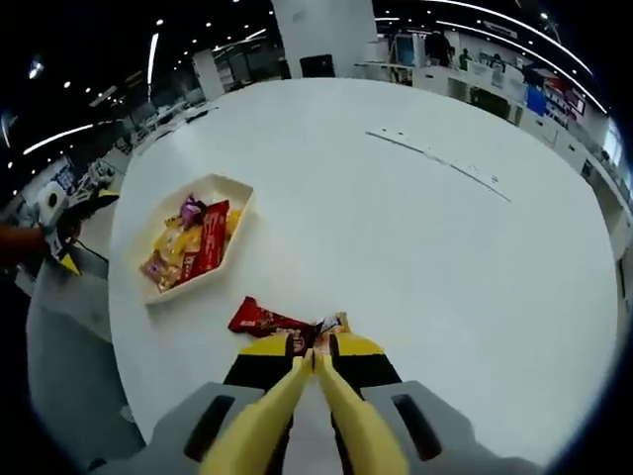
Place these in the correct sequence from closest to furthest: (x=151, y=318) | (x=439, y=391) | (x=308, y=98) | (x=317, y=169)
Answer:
(x=439, y=391) < (x=151, y=318) < (x=317, y=169) < (x=308, y=98)

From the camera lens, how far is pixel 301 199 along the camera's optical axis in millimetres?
268

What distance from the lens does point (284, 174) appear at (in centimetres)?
31.2

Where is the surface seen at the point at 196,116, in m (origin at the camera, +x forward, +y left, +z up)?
(0.880, 0.652, 0.708)

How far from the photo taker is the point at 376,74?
2072mm

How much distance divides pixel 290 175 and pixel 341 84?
765 mm

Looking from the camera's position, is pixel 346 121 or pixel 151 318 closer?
pixel 151 318

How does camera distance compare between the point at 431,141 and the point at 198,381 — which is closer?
the point at 198,381

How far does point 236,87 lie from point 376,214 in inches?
254.02

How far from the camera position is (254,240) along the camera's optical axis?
23.6 cm

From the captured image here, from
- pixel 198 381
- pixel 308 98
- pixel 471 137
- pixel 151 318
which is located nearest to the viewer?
pixel 198 381

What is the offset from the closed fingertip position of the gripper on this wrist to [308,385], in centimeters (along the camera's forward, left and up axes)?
(0.8, 1.5, -5.6)

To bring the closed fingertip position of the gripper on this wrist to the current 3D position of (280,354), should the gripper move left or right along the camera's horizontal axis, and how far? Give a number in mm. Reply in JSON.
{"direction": "left", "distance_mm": 26}

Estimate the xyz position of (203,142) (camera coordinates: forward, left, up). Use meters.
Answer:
(0.532, 0.341, 0.313)

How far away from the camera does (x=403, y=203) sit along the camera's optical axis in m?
0.235

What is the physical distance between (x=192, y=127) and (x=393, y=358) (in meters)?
1.088

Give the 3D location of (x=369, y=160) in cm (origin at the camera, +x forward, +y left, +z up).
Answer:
(30.2, -8.9, 12.8)

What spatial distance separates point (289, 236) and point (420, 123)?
16.49 inches

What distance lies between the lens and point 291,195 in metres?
0.277

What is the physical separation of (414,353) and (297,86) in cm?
114.2

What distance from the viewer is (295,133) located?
415mm

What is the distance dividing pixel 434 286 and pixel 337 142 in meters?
0.304

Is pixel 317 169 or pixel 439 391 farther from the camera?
pixel 317 169

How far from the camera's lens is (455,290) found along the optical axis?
159 millimetres

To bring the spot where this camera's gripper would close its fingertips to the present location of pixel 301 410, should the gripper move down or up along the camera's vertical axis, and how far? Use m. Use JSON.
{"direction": "down", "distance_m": 0.074}

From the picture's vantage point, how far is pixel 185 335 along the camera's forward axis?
0.173m

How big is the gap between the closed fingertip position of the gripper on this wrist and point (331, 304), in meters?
0.049
